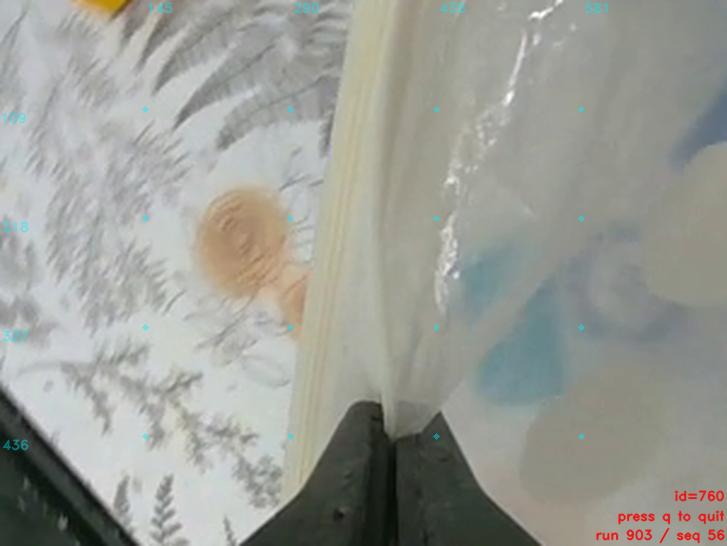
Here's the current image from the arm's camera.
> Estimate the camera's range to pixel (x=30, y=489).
41.7 cm
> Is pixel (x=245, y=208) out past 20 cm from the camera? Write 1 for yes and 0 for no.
1
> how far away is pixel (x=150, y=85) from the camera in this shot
41.3 cm
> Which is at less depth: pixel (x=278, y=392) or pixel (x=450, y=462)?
Pixel (x=450, y=462)
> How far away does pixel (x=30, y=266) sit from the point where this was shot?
43.0 cm
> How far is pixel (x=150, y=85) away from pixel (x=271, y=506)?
16.9 cm
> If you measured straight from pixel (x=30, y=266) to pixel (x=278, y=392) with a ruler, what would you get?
12.7 cm
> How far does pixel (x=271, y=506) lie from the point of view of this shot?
37.2 cm
